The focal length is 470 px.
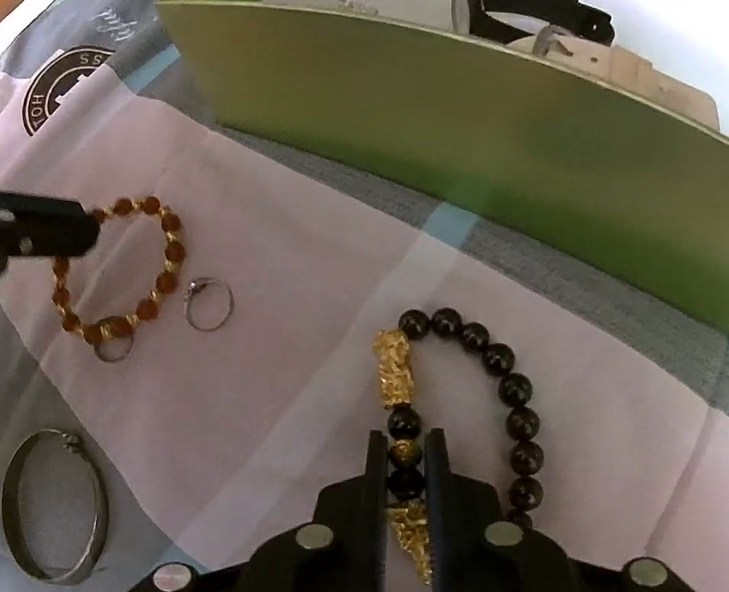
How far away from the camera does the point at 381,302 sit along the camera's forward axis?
0.15 metres

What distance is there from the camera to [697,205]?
0.09 metres

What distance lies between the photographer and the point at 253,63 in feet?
0.48

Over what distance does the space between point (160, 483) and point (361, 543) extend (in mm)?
92

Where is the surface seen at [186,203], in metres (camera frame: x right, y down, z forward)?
(-0.075, -0.039, 0.183)

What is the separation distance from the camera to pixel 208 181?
18.6 cm

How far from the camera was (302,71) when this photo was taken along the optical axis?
137 millimetres

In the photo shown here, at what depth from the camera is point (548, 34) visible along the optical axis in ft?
0.37

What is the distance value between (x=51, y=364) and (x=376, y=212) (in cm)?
14.7

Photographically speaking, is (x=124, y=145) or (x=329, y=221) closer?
(x=329, y=221)

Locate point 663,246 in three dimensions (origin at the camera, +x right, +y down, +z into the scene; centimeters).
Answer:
(8.4, -1.5, 11.2)

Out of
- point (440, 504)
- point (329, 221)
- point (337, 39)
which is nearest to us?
point (440, 504)

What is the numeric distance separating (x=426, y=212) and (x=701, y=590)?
156 mm

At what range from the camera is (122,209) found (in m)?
0.18

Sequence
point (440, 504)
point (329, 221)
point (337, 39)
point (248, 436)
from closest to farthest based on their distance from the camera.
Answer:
point (440, 504) < point (337, 39) < point (248, 436) < point (329, 221)

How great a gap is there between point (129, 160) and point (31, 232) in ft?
0.29

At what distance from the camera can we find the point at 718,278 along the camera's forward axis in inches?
4.20

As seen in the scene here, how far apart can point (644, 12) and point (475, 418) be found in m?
0.25

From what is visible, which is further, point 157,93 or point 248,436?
point 157,93

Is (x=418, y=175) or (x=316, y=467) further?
(x=418, y=175)

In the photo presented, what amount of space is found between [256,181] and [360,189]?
44 millimetres

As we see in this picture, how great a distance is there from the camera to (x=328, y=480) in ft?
0.42

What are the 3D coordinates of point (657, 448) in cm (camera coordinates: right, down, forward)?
(8.7, 4.5, 11.4)
